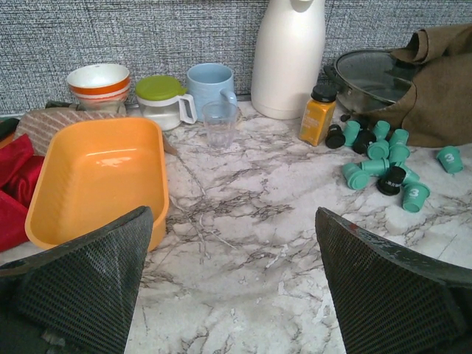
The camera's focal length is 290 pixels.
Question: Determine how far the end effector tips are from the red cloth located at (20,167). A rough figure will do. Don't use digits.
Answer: Forty-three centimetres.

